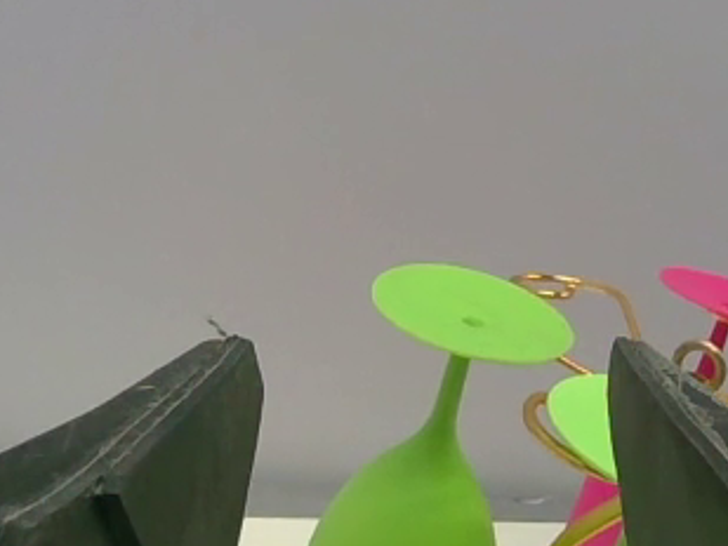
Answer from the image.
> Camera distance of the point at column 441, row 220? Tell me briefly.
Estimated at 75.1cm.
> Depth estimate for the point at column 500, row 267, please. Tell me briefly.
Around 78.1cm.
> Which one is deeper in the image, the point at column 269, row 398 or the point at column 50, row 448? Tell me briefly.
The more distant is the point at column 269, row 398.
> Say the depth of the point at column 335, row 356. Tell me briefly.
About 78.4cm from the camera.
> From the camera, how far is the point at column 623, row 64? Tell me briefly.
Close to 72.7cm.
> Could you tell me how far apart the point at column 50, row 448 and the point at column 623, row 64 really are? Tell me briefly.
Estimated: 69.8cm.
